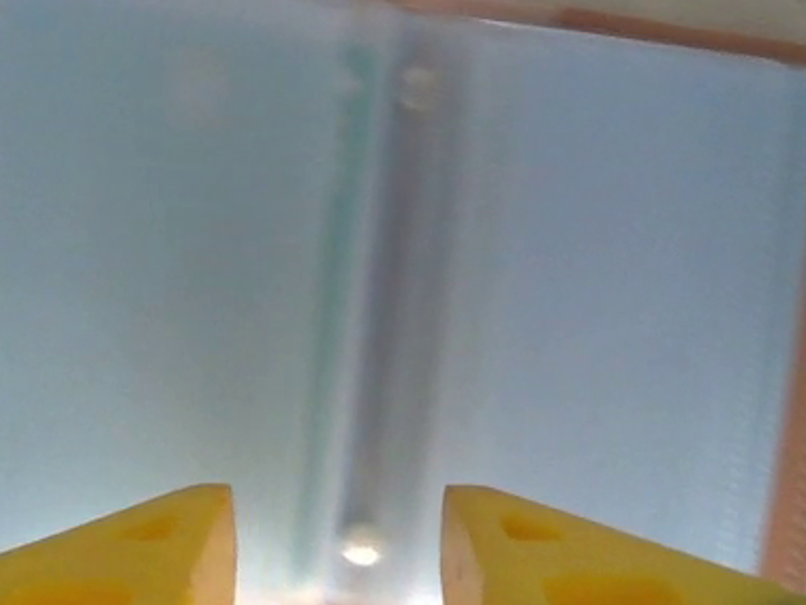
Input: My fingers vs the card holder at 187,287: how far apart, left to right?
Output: Left by 2.3 centimeters
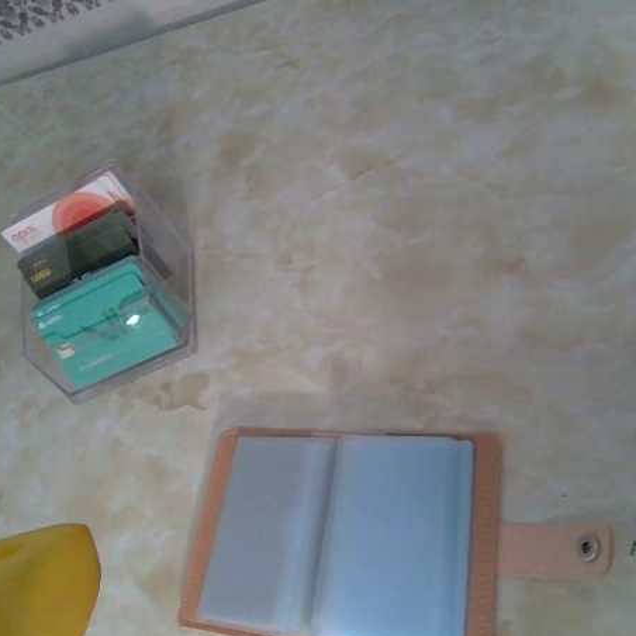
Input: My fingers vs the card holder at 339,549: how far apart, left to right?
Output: Left by 1.3 centimeters
